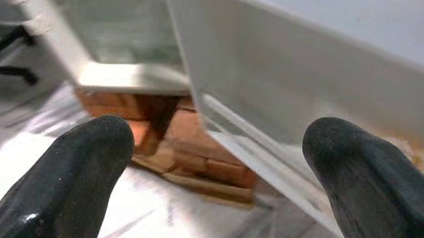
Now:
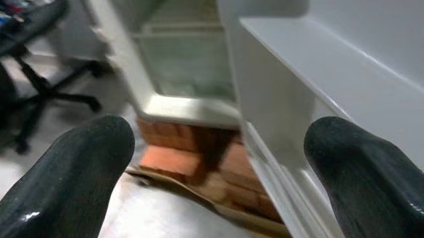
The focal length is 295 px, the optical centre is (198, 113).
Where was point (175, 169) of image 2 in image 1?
hidden
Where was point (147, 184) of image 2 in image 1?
hidden
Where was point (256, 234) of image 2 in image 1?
[208, 197]
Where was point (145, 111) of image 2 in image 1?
[82, 81]
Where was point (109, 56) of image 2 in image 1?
[26, 22]
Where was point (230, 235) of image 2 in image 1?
[182, 201]
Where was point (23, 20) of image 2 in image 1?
out of view
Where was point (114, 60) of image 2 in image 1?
[33, 26]
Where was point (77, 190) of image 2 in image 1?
on the gripper
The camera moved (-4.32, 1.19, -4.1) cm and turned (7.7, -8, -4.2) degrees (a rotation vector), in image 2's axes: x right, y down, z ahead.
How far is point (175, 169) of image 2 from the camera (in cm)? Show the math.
In image 1: hidden, so can't triangulate
Estimated depth ≈ 94.2 cm
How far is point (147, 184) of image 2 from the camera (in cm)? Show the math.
In image 1: hidden, so can't triangulate
Estimated depth ≈ 99.0 cm
